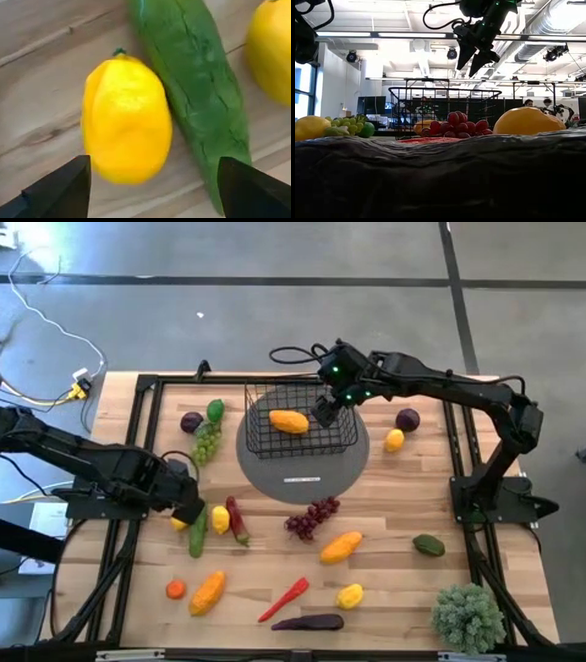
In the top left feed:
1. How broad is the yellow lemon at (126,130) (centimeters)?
4.5 cm
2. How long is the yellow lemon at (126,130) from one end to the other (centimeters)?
6.7 cm
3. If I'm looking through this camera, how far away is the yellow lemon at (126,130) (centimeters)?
14.9 cm
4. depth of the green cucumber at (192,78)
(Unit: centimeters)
14.8 cm
